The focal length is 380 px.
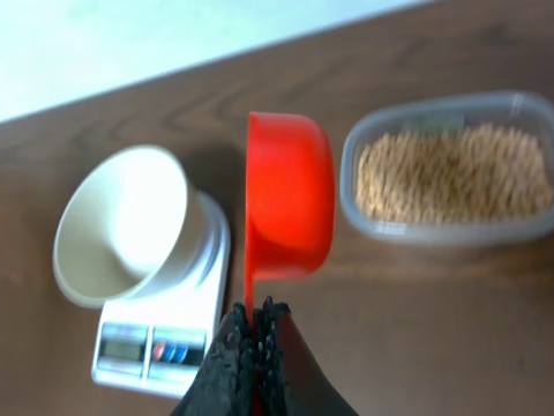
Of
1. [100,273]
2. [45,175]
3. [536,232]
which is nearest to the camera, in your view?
[536,232]

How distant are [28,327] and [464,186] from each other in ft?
1.810

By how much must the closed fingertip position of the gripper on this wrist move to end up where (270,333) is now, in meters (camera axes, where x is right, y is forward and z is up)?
(0.007, -0.015, 0.008)

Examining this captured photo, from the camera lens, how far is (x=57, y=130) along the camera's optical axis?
0.667m

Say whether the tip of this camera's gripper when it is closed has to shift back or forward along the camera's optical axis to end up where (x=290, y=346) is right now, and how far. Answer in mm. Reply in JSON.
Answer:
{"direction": "back", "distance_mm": 21}

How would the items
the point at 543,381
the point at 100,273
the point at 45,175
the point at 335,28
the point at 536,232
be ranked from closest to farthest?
the point at 536,232, the point at 543,381, the point at 100,273, the point at 335,28, the point at 45,175

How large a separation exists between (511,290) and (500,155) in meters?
0.108

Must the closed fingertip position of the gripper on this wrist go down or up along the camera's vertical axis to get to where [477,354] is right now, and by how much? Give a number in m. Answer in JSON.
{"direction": "down", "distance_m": 0.079}

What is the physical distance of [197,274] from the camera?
0.383 meters

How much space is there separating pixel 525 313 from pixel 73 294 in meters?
0.387

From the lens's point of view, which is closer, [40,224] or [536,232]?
[536,232]

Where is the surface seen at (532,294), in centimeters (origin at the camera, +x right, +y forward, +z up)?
(19.8, 30.8, -6.7)

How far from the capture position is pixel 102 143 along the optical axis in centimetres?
59.8

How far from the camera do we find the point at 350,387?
0.324 metres

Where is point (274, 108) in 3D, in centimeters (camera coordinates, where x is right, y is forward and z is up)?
(-0.5, 48.9, 13.0)

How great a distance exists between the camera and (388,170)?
1.096 ft

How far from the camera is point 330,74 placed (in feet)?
1.571

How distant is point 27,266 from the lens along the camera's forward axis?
0.540 m

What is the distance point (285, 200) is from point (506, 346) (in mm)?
289

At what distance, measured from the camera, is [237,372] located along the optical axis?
0.226 feet

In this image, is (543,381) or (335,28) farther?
(335,28)

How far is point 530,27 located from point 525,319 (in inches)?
11.82

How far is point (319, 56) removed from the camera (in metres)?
0.500

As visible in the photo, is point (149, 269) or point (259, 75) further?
point (259, 75)

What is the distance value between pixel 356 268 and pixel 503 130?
17.0cm

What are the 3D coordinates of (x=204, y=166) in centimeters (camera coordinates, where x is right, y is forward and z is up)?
(-9.6, 49.0, 5.4)

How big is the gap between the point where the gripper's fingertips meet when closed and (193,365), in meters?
0.303
